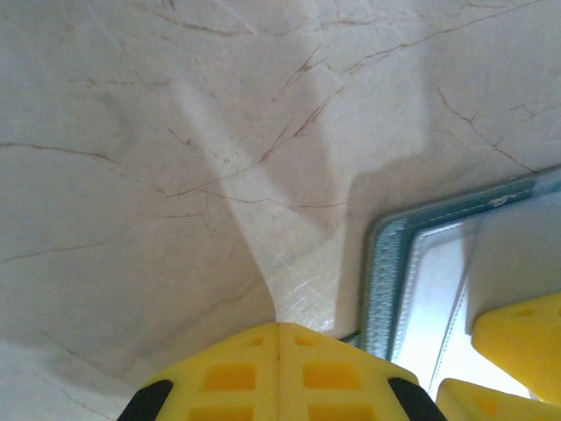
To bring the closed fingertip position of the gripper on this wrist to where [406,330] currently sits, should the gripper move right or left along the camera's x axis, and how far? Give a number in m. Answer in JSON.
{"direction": "right", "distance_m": 0.041}

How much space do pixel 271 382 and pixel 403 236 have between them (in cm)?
5.2

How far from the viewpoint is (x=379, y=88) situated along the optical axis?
7.2 cm

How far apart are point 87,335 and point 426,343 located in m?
0.103

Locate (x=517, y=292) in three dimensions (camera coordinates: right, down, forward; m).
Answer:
(0.088, 0.029, 0.124)

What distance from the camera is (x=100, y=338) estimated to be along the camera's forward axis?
0.236ft

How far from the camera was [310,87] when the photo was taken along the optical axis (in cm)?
6.6

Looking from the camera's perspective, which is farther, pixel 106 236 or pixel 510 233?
pixel 510 233

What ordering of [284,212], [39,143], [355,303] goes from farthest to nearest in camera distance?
[355,303] > [284,212] > [39,143]

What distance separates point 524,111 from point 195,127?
0.294 ft

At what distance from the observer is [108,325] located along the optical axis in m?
0.071

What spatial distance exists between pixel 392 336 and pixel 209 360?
0.208 feet

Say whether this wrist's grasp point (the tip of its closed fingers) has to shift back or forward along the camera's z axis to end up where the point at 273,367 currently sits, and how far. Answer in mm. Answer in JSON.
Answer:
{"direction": "back", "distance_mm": 26}

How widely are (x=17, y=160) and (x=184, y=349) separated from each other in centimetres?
5.4

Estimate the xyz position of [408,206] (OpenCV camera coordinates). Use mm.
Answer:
(35, -1, 92)

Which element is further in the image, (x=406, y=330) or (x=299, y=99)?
(x=406, y=330)

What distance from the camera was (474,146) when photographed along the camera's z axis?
0.300 ft

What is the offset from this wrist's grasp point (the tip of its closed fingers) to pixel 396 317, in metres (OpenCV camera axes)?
(0.036, -0.003, 0.012)

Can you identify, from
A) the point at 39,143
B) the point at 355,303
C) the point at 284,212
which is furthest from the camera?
the point at 355,303

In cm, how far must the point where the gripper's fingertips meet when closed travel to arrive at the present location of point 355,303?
2.5

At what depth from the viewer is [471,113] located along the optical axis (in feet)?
0.281

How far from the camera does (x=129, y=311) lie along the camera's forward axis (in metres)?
0.072

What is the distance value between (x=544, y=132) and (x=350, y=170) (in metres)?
0.068

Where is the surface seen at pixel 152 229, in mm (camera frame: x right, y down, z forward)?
(-24, 3, 66)

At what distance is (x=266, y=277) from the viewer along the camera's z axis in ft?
0.271

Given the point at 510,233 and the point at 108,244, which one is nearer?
the point at 108,244

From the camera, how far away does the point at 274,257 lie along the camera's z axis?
3.19 inches
